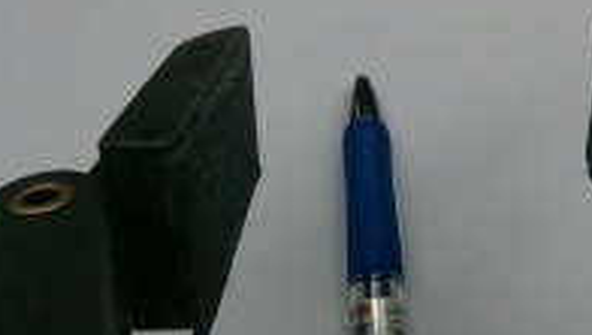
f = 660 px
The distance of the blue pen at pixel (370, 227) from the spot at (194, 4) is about 92 millimetres.
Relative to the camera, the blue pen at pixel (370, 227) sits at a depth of 143 millimetres.
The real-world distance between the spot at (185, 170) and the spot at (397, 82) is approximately 106 millimetres.
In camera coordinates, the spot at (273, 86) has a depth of 176 millimetres.
